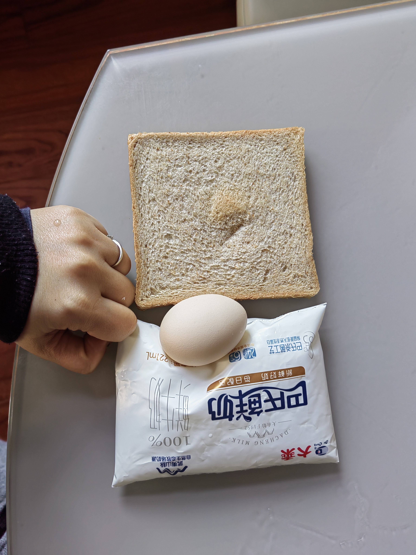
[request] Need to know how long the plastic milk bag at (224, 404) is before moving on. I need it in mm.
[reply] About 133 millimeters, I think.
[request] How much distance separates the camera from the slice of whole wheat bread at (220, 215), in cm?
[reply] Somewhere near 29.0 centimeters.
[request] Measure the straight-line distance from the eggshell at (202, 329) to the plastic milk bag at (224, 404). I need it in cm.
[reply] Looks like 5.0 centimeters.
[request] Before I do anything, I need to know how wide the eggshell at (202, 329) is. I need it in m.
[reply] 0.041 meters wide.
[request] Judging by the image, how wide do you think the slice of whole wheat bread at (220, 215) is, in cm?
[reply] 11.2 centimeters wide.
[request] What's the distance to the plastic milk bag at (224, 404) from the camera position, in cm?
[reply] It's about 26.6 centimeters away.
